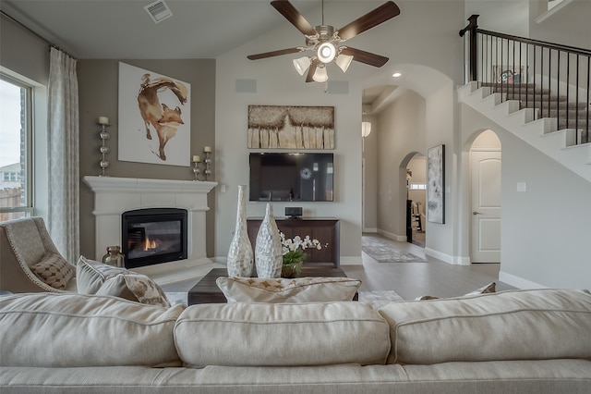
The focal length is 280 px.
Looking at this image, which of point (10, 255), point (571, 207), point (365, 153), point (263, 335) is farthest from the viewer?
point (365, 153)

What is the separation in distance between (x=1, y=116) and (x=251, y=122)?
2.94m

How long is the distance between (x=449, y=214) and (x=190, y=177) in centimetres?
444

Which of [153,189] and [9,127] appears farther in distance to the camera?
[153,189]

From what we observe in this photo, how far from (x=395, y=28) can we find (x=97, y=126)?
4.80 meters

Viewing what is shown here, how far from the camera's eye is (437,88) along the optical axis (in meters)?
5.16

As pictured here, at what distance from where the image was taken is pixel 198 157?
4.39 metres

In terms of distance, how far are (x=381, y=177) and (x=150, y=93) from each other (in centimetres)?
643

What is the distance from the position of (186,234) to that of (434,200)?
4448 mm

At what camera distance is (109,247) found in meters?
3.57

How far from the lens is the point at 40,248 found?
2.28 metres

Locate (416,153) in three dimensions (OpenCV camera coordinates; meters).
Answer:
(2.88, -1.03, 6.71)

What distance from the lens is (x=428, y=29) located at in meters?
4.69

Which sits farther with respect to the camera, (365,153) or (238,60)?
(365,153)

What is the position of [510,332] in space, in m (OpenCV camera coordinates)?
(0.54, 0.34, 0.71)

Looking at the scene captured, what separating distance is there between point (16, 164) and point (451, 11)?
653cm

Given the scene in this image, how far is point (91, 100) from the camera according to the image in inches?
152

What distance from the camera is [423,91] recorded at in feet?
18.1

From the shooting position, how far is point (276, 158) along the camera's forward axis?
4.59 m

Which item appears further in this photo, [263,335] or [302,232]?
[302,232]

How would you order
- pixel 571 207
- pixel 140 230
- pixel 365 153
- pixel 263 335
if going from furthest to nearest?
pixel 365 153 → pixel 140 230 → pixel 571 207 → pixel 263 335

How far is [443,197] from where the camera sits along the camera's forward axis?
5.03 metres

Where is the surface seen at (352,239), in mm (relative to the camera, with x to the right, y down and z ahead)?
(946, 700, 4684)
